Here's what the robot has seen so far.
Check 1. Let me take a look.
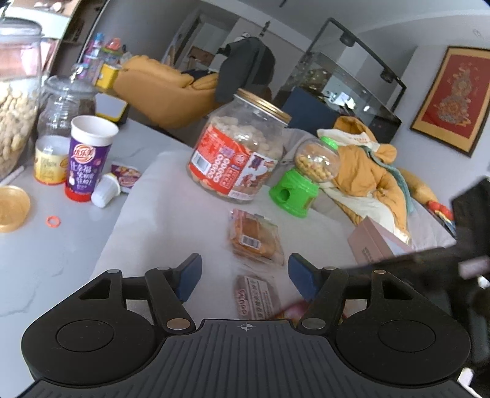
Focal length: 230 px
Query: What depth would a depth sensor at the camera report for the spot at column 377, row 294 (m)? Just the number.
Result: 0.068
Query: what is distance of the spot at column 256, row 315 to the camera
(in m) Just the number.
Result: 0.168
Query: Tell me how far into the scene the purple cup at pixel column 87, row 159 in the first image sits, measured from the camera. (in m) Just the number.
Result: 0.276
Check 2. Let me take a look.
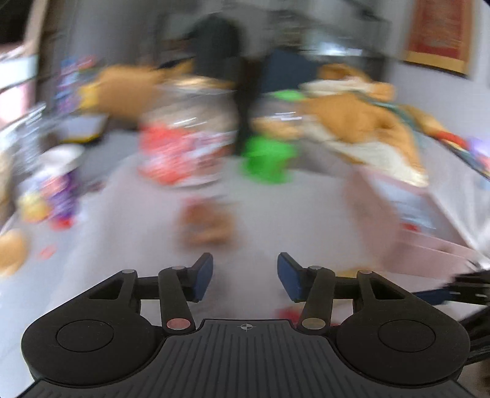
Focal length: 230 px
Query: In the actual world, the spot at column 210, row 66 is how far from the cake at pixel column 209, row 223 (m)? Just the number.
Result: 1.215
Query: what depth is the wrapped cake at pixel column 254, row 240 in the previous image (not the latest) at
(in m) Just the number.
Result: 0.225
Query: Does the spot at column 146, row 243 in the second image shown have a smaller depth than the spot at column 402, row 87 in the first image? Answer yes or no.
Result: yes
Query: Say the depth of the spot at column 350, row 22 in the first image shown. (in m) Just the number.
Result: 2.353
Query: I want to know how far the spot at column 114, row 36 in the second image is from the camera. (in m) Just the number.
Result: 2.480
